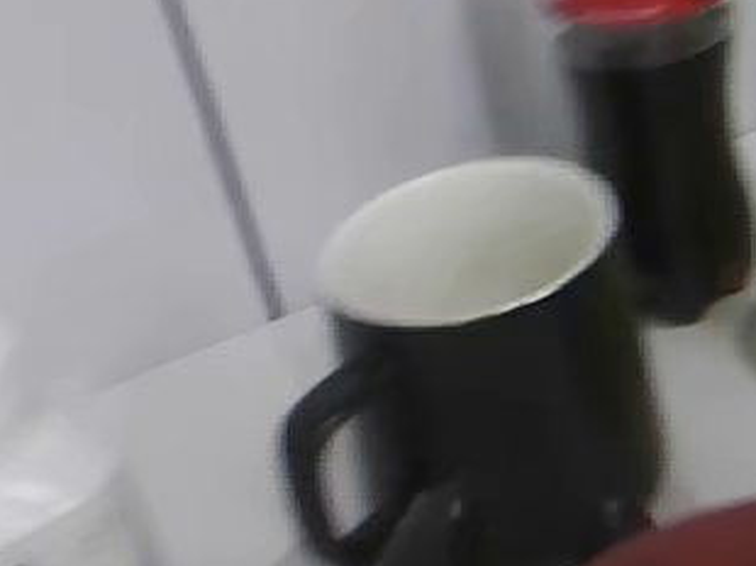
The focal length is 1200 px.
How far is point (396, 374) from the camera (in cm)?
29.7
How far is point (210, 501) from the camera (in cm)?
38.3
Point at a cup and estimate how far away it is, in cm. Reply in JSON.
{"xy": [476, 286], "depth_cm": 35.3}
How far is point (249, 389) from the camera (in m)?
0.43
